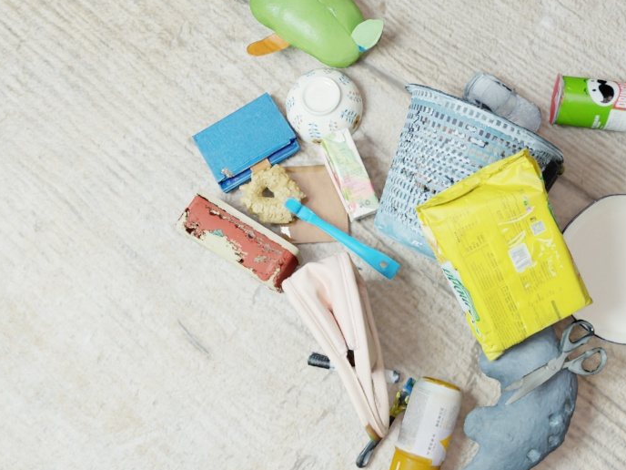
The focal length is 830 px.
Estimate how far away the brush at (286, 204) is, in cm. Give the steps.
Edge pixels: (262, 168), (391, 278)
Real size parallel to the image plane ≈ 23.6 cm
Apparent size = √((391 − 262)² + (278 − 168)²) = 170 px
Depth = focal length × real size ÷ apparent size = 830 × 23.6 ÷ 170 = 115.2 cm
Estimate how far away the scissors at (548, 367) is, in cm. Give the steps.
Edge pixels: (505, 405), (590, 323)
Real size parallel to the image plane ≈ 14.9 cm
Apparent size = √((590 − 505)² + (405 − 323)²) = 118 px
Depth = focal length × real size ÷ apparent size = 830 × 14.9 ÷ 118 = 104.8 cm
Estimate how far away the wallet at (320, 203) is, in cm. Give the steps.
Edge pixels: (315, 165), (315, 243)
Real size parallel to the image plane ≈ 11.3 cm
Apparent size = 243 − 165 = 78 px
Depth = focal length × real size ÷ apparent size = 830 × 11.3 ÷ 78 = 120.2 cm
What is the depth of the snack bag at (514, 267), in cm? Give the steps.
Edge pixels: (467, 176), (543, 329)
Real size parallel to the image plane ≈ 20.9 cm
Apparent size = √((543 − 467)² + (329 − 176)²) = 171 px
Depth = focal length × real size ÷ apparent size = 830 × 20.9 ÷ 171 = 101.4 cm
